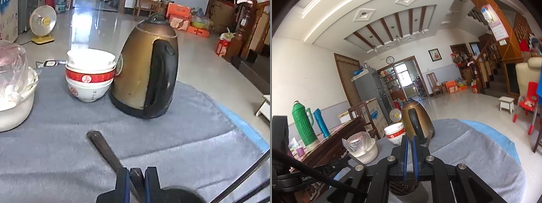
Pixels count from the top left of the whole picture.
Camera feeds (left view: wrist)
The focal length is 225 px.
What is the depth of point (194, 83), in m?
2.215
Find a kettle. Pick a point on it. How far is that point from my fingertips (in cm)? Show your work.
Where the fingertips would meet: at (133, 175), depth ≈ 13.1 cm
Kettle: at (147, 70), depth ≈ 47.1 cm
Ahead = object depth - fingertip depth = 47.1 - 13.1 = 34.0 cm
Right of the fingertips ≈ 2.8 cm
Down from the fingertips ≈ -13.3 cm
Distance = √(ahead² + right² + down²) = √(34.0² + 2.8² + (-13.3)²) = 36.6 cm
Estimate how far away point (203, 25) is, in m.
4.044
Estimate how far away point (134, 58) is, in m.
0.478
